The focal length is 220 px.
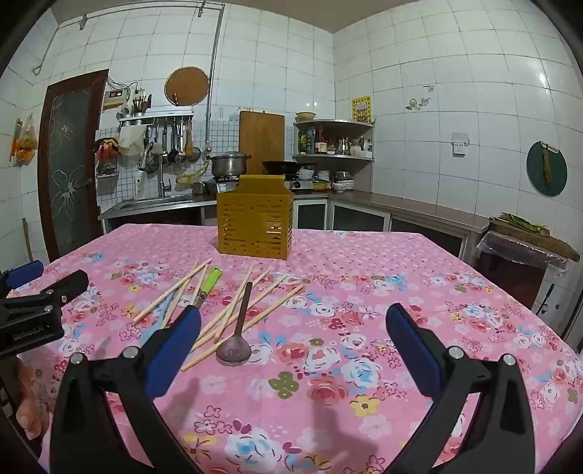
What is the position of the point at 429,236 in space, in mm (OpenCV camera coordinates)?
(729, -17, 1034)

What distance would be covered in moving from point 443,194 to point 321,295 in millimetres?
1556

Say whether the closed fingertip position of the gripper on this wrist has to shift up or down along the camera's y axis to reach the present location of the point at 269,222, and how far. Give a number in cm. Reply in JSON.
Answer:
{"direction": "up", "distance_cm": 6.9}

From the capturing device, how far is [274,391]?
16.5 centimetres

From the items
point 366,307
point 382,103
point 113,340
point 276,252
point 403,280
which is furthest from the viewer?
point 382,103

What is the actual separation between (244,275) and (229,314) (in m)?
0.12

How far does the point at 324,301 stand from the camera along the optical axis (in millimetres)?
312

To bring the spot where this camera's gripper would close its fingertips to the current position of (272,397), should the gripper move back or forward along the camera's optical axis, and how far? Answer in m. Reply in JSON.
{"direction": "forward", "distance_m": 0.029}

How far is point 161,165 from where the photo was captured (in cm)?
133.3

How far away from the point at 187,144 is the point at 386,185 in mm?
1667

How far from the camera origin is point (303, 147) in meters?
1.99

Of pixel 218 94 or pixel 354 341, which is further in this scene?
pixel 218 94

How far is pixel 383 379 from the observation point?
17.2 cm

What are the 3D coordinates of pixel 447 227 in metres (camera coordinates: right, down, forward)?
(0.750, -0.058, 0.894)

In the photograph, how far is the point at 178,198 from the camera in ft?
4.38

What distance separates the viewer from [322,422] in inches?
5.23

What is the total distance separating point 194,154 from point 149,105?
1.886 ft

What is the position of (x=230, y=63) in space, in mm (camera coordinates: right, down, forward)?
(-530, -1512, 1444)

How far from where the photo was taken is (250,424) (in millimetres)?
128

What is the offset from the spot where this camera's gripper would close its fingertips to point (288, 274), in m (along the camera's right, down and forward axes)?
(-0.008, 0.024, 0.260)

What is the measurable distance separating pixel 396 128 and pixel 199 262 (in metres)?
1.86

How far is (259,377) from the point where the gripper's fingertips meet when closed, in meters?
0.11

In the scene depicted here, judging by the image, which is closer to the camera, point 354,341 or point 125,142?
point 354,341

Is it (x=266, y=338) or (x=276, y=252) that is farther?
(x=276, y=252)

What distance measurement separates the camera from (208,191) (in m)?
1.53

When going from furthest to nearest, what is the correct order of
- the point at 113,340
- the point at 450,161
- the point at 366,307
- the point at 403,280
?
the point at 450,161, the point at 403,280, the point at 366,307, the point at 113,340

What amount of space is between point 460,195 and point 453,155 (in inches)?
11.51
